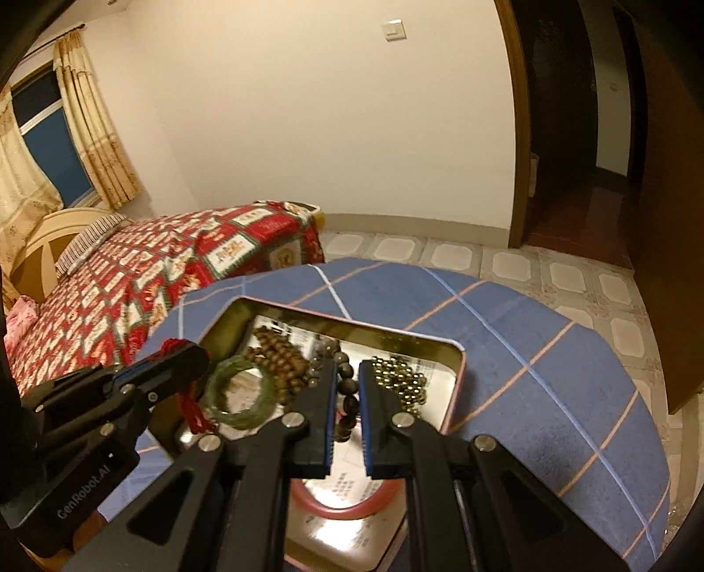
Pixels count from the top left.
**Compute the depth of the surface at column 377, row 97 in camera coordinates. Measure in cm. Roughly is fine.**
90 centimeters.

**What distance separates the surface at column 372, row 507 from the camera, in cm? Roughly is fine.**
12 centimeters.

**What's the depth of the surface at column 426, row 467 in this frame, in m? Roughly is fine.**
0.06 meters.

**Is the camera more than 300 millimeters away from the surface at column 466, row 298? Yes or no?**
No.

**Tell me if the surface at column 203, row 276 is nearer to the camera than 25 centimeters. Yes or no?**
No.

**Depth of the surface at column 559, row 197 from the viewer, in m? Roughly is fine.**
1.36 meters.

